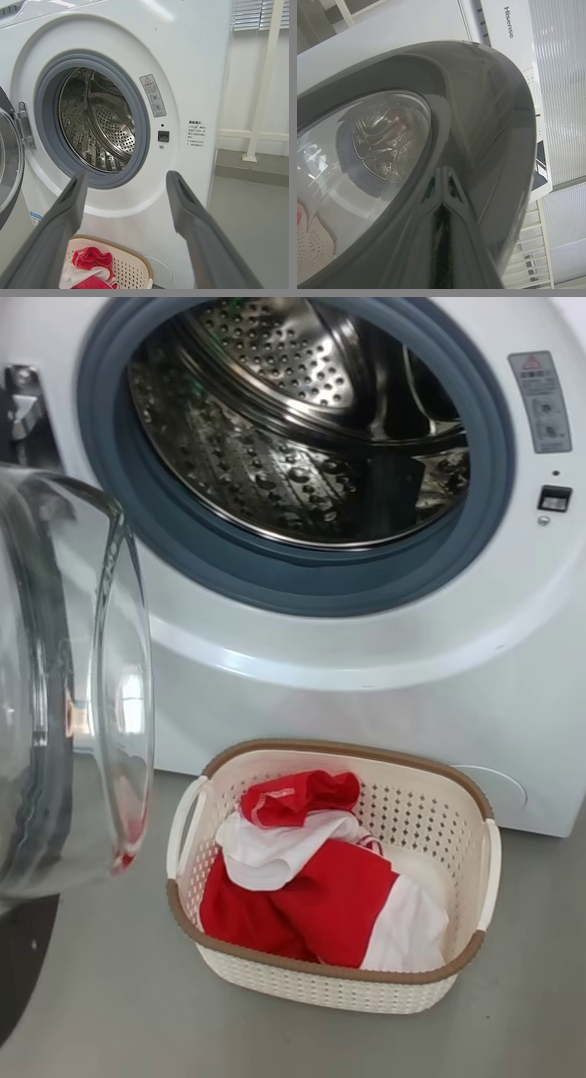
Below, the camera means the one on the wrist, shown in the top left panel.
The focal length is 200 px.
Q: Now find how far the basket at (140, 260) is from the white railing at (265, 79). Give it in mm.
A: 1072 millimeters
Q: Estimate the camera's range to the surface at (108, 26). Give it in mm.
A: 372 millimeters
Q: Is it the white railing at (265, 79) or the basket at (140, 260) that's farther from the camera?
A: the white railing
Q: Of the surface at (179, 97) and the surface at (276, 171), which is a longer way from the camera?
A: the surface at (276, 171)
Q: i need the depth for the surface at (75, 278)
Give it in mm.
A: 462 millimeters
